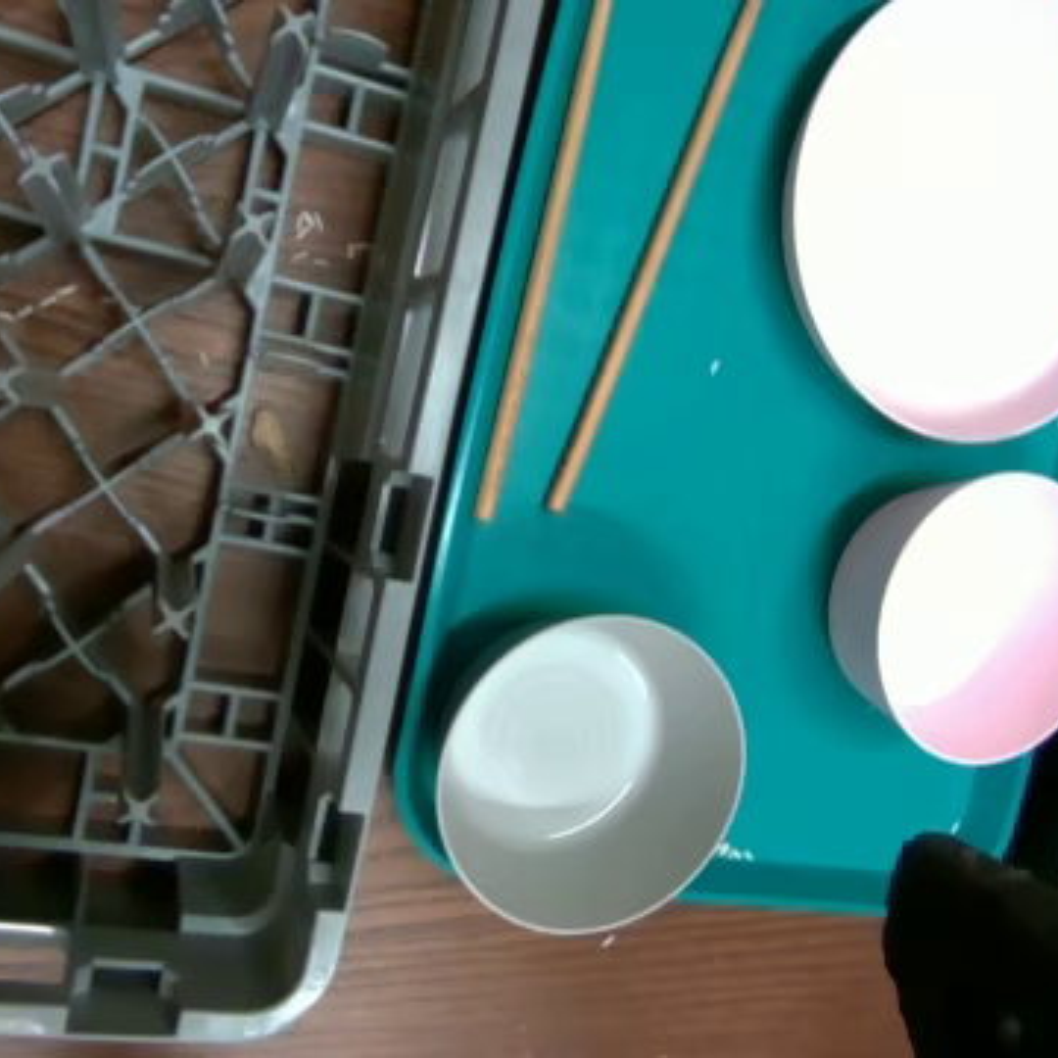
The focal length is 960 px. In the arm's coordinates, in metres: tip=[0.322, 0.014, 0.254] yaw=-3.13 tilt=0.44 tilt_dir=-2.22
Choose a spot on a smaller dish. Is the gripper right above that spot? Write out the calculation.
Smaller dish: at (592, 762)
Spot straight below the gripper: (234, 548)
Offset right in the picture ≈ 0.142 m
Offset up in the picture ≈ -0.093 m
Picture right, in the arm's axes = (cos(yaw), sin(yaw)) = (cos(-3.13), sin(-3.13)) = (-1.000, -0.012)
Picture up, in the arm's axes = (-sin(yaw), cos(yaw)) = (0.012, -1.000)
Move = offset right × picture right + offset up × picture up = 0.142 × (-1.000, -0.012) + (-0.093) × (0.012, -1.000) = (-0.143, 0.091) m
New position = tip + move = (0.322, 0.014) + (-0.143, 0.091) = (0.179, 0.105) m
Distance to move = √((-0.143)² + 0.091²) = 0.169 m
Lined up (within 0.02 m)? 0.169 ≥ 0.02, so no
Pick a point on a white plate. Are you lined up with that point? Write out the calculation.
White plate: at (977, 166)
Spot straight below the gripper: (234, 548)
Offset right in the picture ≈ 0.309 m
Offset up in the picture ≈ 0.153 m
Picture right, in the arm's axes = (cos(yaw), sin(yaw)) = (cos(-3.13), sin(-3.13)) = (-1.000, -0.012)
Picture up, in the arm's axes = (-sin(yaw), cos(yaw)) = (0.012, -1.000)
Move = offset right × picture right + offset up × picture up = 0.309 × (-1.000, -0.012) + 0.153 × (0.012, -1.000) = (-0.307, -0.157) m
New position = tip + move = (0.322, 0.014) + (-0.307, -0.157) = (0.015, -0.143) m
Distance to move = √((-0.307)² + (-0.157)²) = 0.345 m
Lined up (within 0.02 m)? 0.345 ≥ 0.02, so no
